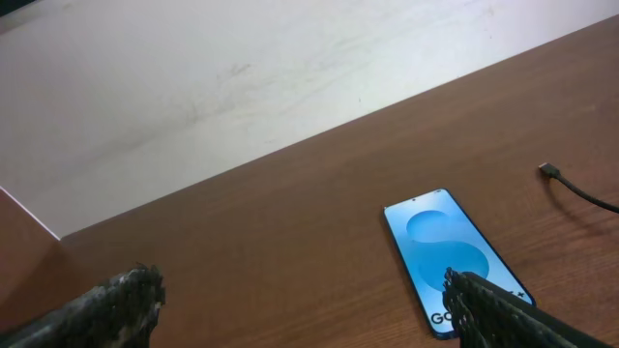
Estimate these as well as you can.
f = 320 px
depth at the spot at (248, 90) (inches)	22.6
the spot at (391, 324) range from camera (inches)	10.0
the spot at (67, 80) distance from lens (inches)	21.1
